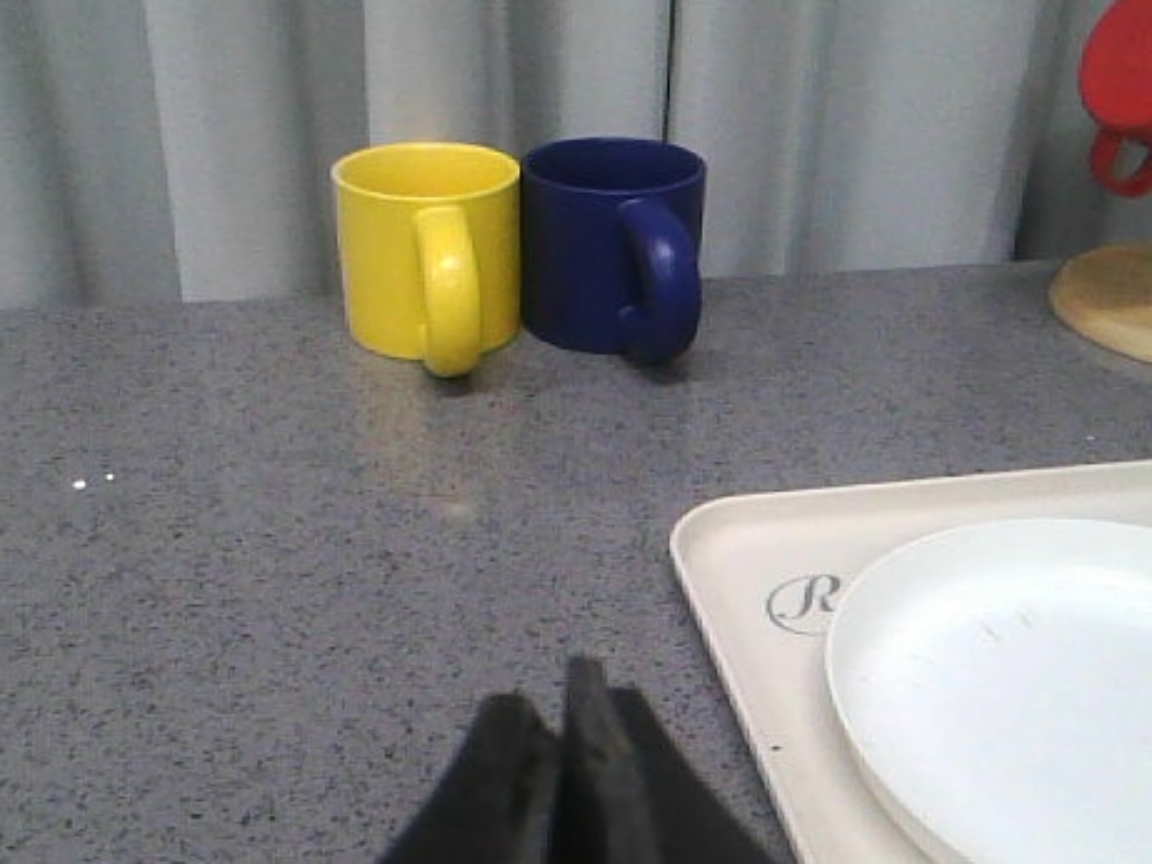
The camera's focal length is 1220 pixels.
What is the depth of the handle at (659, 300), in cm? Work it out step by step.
True span ~ 7.1 cm
Endpoints: (658, 363), (662, 203)
Span in pixels = sqrt((662 - 658)**2 + (363 - 203)**2) = 160 px
Depth = focal length * true span / span in pixels = 1220 * 7.1 / 160 = 54.1 cm
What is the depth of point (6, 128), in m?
0.601
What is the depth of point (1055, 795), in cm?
34.2
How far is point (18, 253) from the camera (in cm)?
63.0
